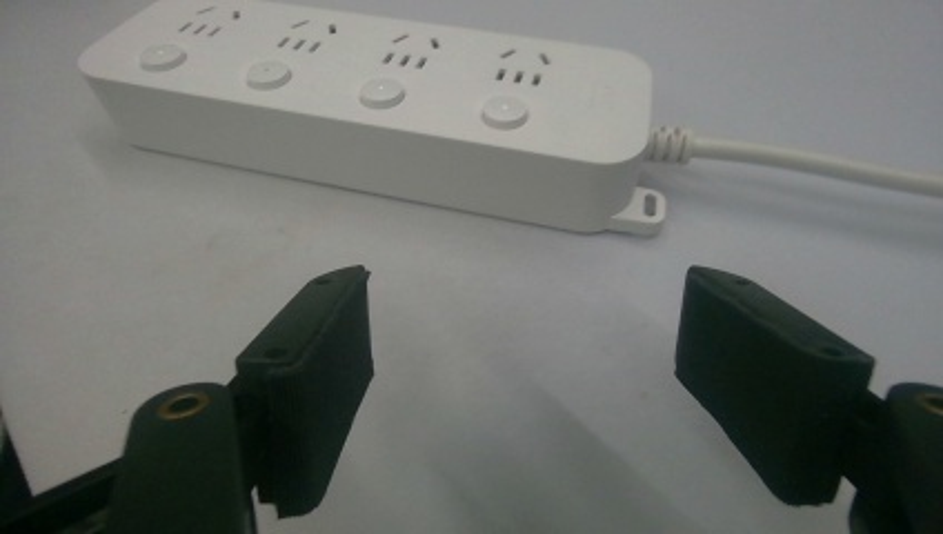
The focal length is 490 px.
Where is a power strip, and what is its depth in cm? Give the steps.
Position in the image: (463, 119)
Edges: (80, 63), (645, 148)
Size in the image = sqrt((645 - 80)**2 + (148 - 63)**2) = 571 px
Real size ~ 19.8 cm
Depth = focal length * real size / size in the image = 490 * 19.8 / 571 = 17.0 cm
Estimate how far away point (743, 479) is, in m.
0.120
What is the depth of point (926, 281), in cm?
15.8
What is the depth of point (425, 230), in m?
0.168
